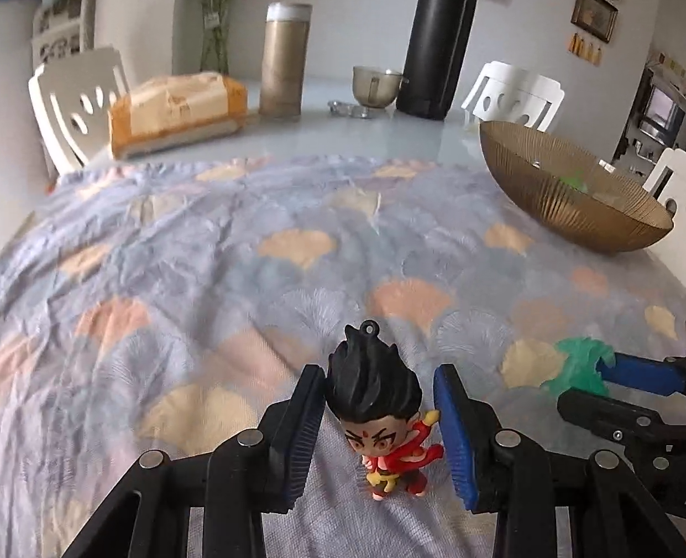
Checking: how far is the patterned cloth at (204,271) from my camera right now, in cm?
Roughly 21.3 cm.

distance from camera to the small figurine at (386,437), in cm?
Maybe 9.6 cm.

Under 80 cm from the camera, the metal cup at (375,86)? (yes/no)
Yes.

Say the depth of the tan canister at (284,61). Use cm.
The depth is 43.1 cm.

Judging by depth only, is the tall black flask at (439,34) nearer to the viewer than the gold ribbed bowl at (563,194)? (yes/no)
No.

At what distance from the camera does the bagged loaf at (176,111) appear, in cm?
About 36.0 cm.

